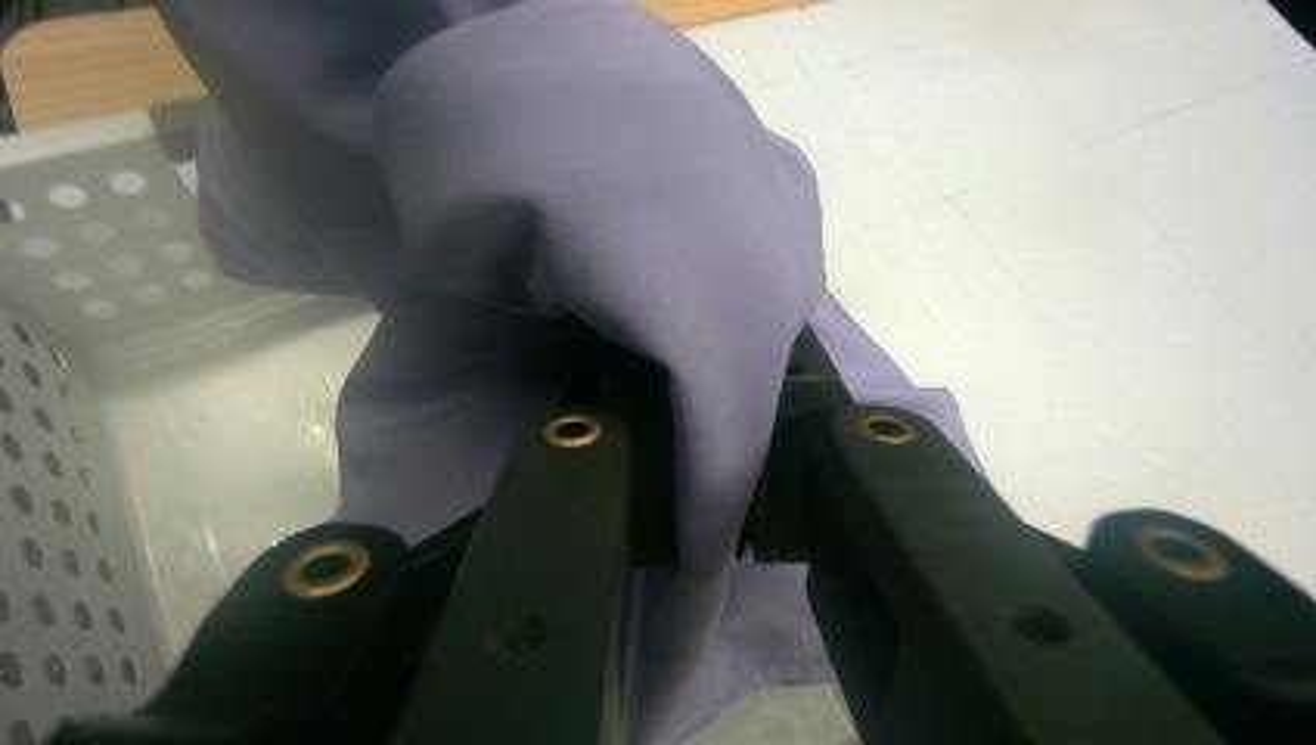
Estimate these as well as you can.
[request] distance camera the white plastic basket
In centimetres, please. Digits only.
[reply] 23.7
